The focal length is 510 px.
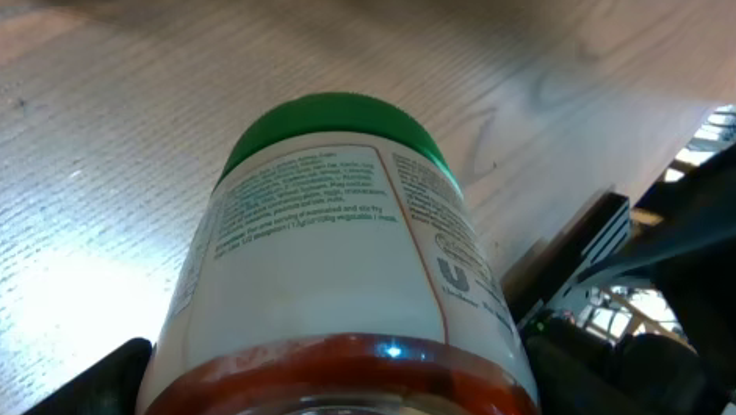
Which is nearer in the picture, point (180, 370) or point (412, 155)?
point (180, 370)

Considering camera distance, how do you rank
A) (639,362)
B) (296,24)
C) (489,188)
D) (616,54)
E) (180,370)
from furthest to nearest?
(616,54), (489,188), (639,362), (296,24), (180,370)

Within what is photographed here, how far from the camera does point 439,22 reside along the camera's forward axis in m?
0.336

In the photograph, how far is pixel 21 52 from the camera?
7.30 inches

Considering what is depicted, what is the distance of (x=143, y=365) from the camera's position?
8.8 centimetres

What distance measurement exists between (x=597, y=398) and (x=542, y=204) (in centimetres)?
45.3

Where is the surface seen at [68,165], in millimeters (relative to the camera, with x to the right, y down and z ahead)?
(-130, -18, 209)

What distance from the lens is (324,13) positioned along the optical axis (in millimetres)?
274

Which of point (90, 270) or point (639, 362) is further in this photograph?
point (639, 362)

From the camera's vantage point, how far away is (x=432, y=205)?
94 millimetres

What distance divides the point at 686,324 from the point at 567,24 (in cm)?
29.6

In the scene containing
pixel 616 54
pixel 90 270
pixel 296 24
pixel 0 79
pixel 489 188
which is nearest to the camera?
pixel 0 79

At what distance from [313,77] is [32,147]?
0.477ft

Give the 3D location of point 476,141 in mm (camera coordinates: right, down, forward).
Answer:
(84, -51, 402)

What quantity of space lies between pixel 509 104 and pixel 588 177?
187 mm

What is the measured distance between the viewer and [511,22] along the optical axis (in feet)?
1.273

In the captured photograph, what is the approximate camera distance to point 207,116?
9.69 inches

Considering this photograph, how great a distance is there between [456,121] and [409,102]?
0.179 ft

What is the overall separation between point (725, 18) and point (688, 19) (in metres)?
0.131

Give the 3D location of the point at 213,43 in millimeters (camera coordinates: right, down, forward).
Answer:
(-74, -79, 237)

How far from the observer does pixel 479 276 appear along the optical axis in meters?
0.087

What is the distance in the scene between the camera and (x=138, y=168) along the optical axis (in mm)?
230

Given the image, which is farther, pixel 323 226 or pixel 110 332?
pixel 110 332
